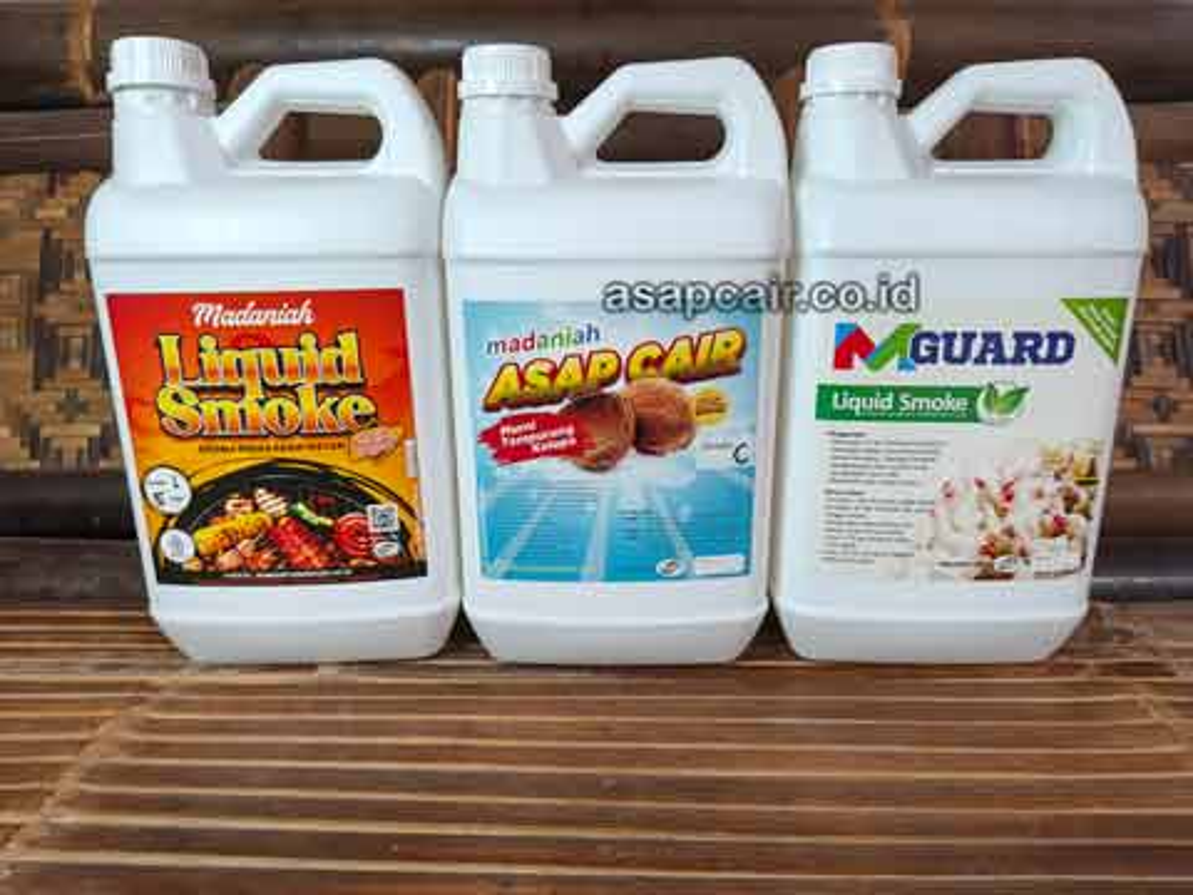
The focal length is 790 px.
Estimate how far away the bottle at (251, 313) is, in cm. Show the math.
Endpoints: (193, 42), (216, 662)
True span ≈ 34.1 cm
Span in pixels = √((216 − 193)² + (662 − 42)²) = 620 px
Distance from the camera = focal length × true span / span in pixels = 790 × 34.1 / 620 = 43.5 cm
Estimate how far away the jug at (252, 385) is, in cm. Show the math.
Endpoints: (272, 66), (295, 661)
True span ≈ 32.7 cm
Span in pixels = √((295 − 272)² + (661 − 66)²) = 595 px
Distance from the camera = focal length × true span / span in pixels = 790 × 32.7 / 595 = 43.4 cm
